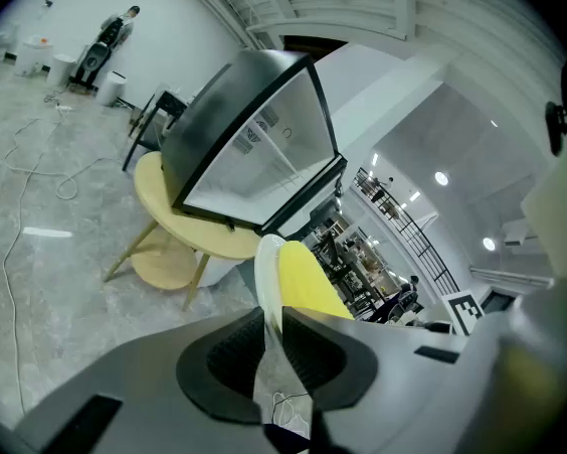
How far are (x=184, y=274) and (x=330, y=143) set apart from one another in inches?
35.23

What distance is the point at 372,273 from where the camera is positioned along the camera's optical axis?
6.913 ft

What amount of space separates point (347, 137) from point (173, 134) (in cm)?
78.3

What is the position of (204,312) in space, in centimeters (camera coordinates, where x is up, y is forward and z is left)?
(-60.4, 89.4, 55.0)

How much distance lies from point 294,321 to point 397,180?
675.7cm

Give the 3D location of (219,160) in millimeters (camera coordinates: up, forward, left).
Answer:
(255, 523, 238)

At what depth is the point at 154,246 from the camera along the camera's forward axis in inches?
24.54

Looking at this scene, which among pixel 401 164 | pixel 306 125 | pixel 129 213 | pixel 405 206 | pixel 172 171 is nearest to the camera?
pixel 172 171

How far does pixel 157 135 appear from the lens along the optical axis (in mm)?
1281

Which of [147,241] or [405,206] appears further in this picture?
[405,206]

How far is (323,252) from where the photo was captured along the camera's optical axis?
82.95 inches

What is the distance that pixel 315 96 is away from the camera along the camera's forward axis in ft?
1.027

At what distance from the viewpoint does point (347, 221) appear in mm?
5748

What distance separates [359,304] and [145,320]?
3770 mm

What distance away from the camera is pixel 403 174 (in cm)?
461.0

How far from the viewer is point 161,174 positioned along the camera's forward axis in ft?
1.276

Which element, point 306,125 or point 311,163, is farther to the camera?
point 311,163
